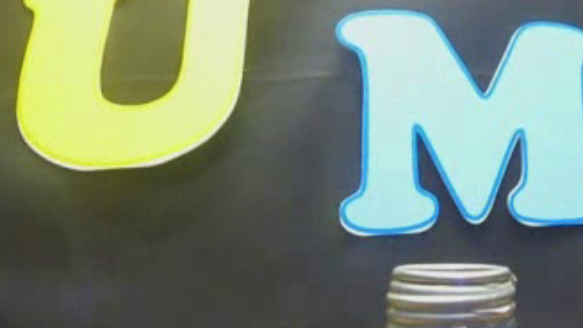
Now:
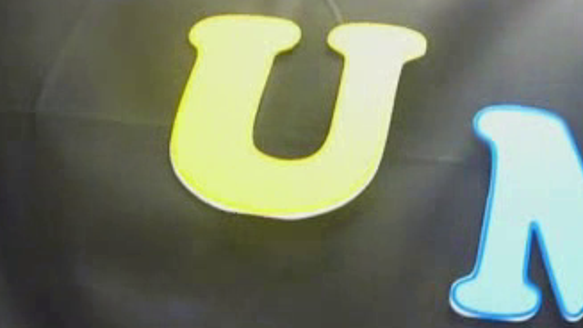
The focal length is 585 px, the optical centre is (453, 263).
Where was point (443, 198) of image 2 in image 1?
[315, 115]
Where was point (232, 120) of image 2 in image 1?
[78, 74]
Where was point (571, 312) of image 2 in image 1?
[473, 215]
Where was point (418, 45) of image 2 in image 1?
out of view
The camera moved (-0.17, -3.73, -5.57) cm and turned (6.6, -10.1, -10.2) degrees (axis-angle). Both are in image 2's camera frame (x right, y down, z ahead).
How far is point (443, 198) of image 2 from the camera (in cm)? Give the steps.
Same point in image 1: (315, 115)
Lens distortion: too large to triangulate
Depth ≈ 68.0 cm
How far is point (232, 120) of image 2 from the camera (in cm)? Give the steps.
Same point in image 1: (78, 74)
Lens distortion: too large to triangulate
Depth ≈ 65.9 cm
